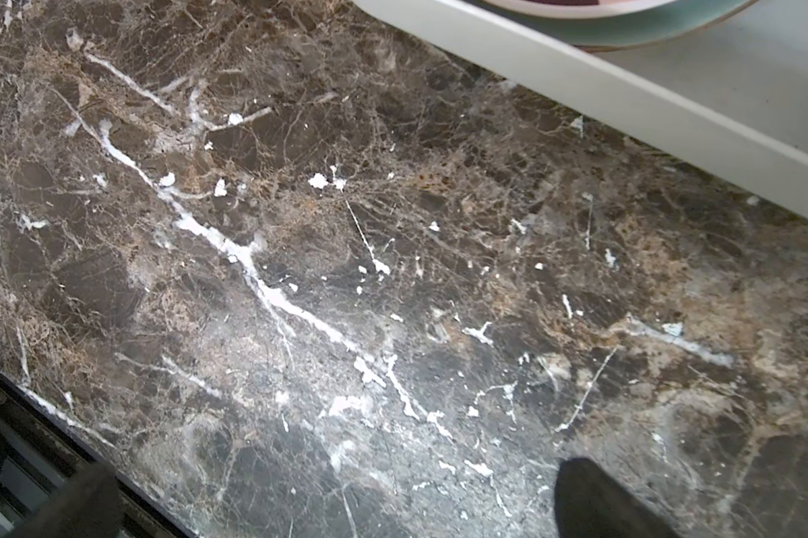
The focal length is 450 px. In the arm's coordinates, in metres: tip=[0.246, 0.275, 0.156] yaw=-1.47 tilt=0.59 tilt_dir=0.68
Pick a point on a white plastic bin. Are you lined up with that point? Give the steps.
White plastic bin: at (763, 98)
Where the gripper would land: (435, 338)
Offset right in the image ≈ 0.133 m
Offset up in the image ≈ 0.100 m
Image right, in the arm's axes = (cos(yaw), sin(yaw)) = (cos(-1.47), sin(-1.47)) = (0.101, -0.995)
Image up, in the arm's axes = (-sin(yaw), cos(yaw)) = (0.995, 0.101)
Move = offset right · image right + offset up · image up = 0.133 · (0.101, -0.995) + 0.100 · (0.995, 0.101) = (0.113, -0.122) m
Target = tip + move = (0.246, 0.275) + (0.113, -0.122) = (0.359, 0.153) m
Distance to move = √(0.113² + (-0.122)²) = 0.166 m
Lined up (within 0.02 m)? 0.166 ≥ 0.02, so no
